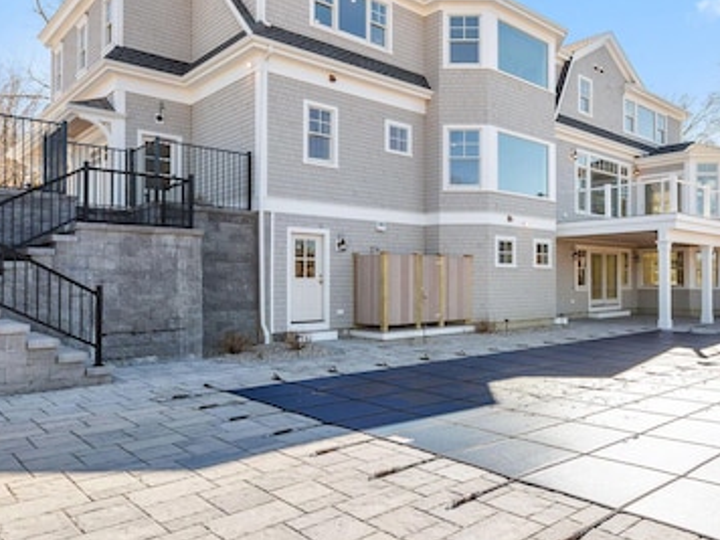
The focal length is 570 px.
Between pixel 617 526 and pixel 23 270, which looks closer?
pixel 617 526

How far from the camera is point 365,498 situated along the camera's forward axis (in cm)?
391

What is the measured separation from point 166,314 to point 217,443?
17.5ft

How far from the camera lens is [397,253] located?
13920mm

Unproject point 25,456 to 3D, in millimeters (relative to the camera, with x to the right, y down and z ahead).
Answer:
(-2650, 1516, 5274)

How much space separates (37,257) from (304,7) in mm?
7698

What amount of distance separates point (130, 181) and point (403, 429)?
8.38 metres

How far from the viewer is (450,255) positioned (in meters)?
14.1

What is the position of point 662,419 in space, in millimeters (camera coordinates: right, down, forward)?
(3120, 1548, 5459)

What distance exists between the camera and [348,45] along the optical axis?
13.9m

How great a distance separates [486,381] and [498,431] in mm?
2618

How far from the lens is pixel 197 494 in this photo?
4183 millimetres

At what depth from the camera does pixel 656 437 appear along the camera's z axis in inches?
191

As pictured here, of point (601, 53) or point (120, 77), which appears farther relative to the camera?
point (601, 53)

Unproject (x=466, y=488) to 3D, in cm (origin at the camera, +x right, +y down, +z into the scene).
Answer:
(76, 153, 396)

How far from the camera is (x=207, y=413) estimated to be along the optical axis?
21.4 ft

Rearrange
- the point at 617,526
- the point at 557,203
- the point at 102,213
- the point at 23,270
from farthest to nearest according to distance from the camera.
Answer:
the point at 557,203 > the point at 102,213 > the point at 23,270 > the point at 617,526

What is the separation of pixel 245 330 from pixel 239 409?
17.2ft

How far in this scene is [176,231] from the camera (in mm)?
10342

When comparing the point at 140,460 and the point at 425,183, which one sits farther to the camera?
the point at 425,183

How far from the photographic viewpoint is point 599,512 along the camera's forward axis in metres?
3.40

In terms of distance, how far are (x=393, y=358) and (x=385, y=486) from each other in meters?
5.97

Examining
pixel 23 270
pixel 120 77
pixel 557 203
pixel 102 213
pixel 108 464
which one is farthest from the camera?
pixel 557 203
